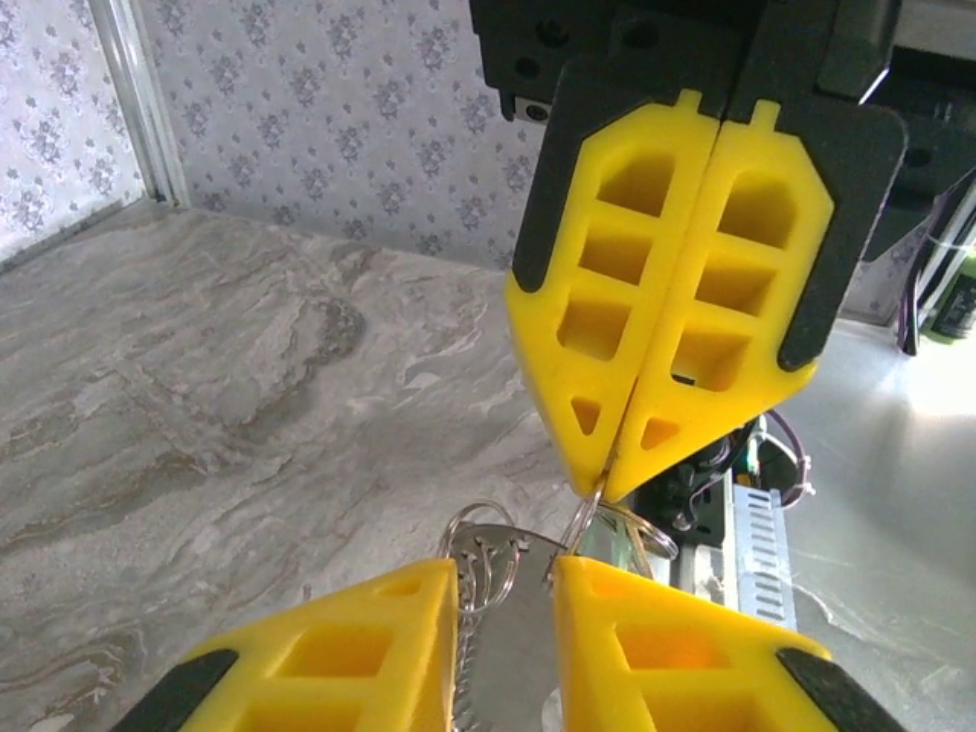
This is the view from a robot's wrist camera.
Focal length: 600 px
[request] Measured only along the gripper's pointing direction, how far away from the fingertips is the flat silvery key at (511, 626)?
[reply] 21.5 centimetres
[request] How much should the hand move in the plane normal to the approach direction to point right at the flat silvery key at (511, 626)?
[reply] 0.7 centimetres right, 25.4 centimetres down
